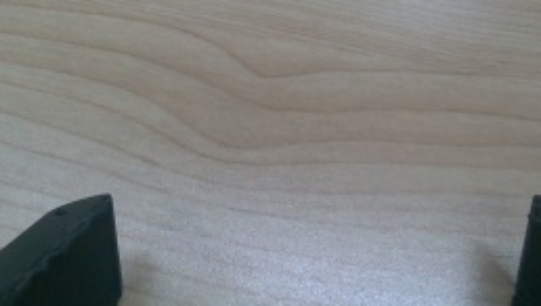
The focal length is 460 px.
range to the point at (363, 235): 4.1 inches
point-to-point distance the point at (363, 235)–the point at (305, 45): 2.4 inches
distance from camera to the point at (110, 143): 4.7 inches
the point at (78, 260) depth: 2.8 inches
